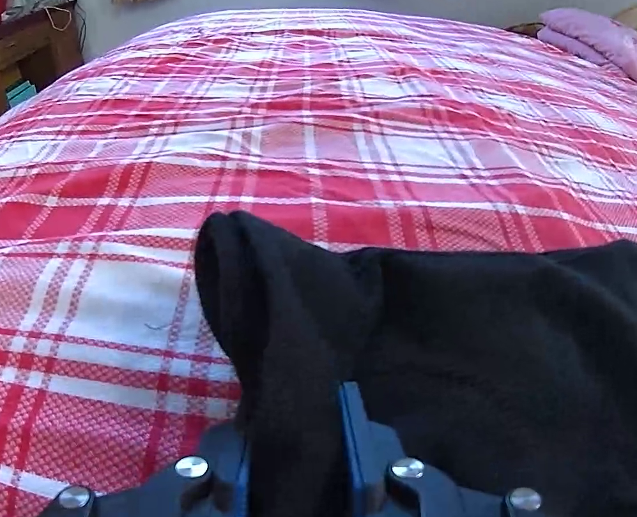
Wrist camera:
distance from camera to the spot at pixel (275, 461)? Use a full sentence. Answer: The image puts the spot at pixel (275, 461) at a depth of 92 millimeters.
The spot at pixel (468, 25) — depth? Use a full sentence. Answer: The distance from the camera to the spot at pixel (468, 25) comes out to 1168 millimeters.
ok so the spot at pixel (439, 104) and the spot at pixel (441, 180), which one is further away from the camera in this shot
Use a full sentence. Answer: Between the spot at pixel (441, 180) and the spot at pixel (439, 104), the one that lies farther from the camera is the spot at pixel (439, 104).
